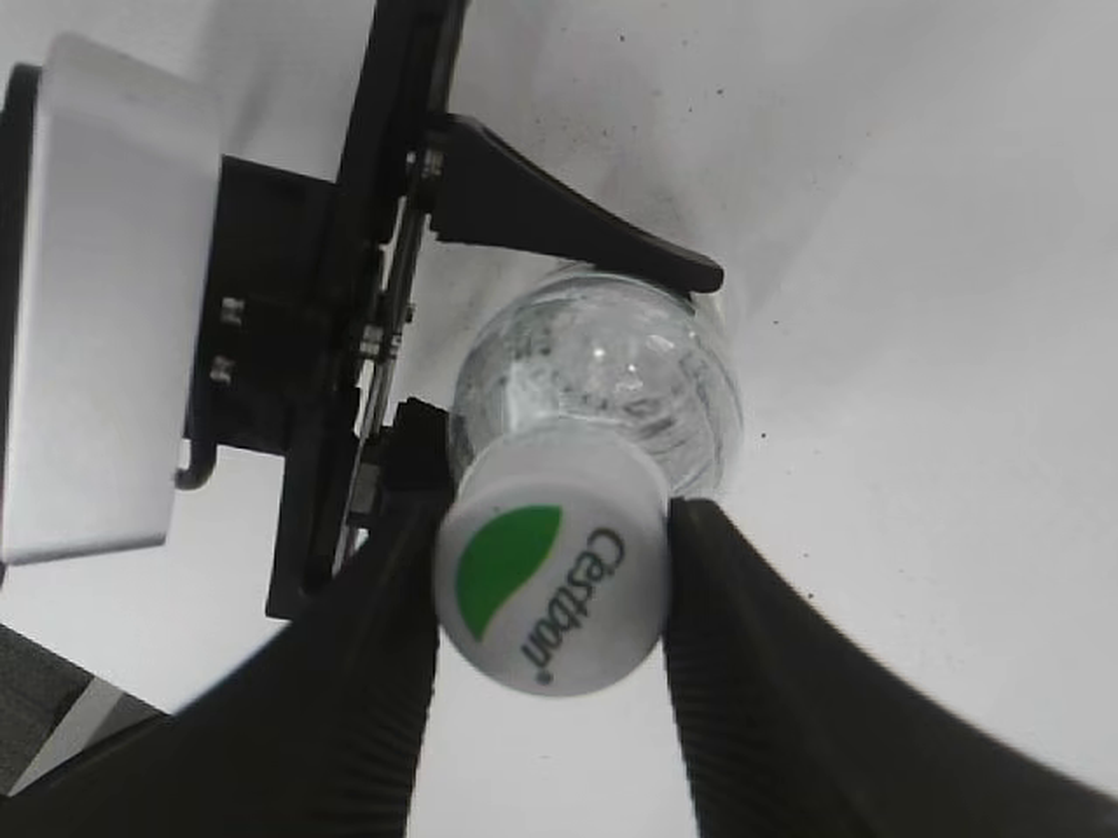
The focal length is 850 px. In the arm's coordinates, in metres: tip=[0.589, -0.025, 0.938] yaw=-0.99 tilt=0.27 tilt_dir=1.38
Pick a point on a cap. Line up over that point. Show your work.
Cap: at (551, 589)
Where the gripper would land: (555, 566)
Gap right in the picture: about 0.002 m
Gap up in the picture: about 0.005 m (measured parallel to the ground, though from here the point appears below the landing spot)
Picture right, in the arm's axes = (cos(yaw), sin(yaw)) = (cos(-0.99), sin(-0.99)) = (0.549, -0.836)
Picture up, in the arm's axes = (-sin(yaw), cos(yaw)) = (0.836, 0.549)
Move = gap right * picture right + gap up * picture up = 0.002 * (0.549, -0.836) + 0.005 * (0.836, 0.549) = (0.005, 0.001) m
Target = tip + move = (0.589, -0.025) + (0.005, 0.001) = (0.594, -0.024) m
Distance to move = sqrt(0.005^2 + 0.001^2) = 0.005 m
Lined up before the move (within 0.02 m)? 0.005 < 0.02, so yes
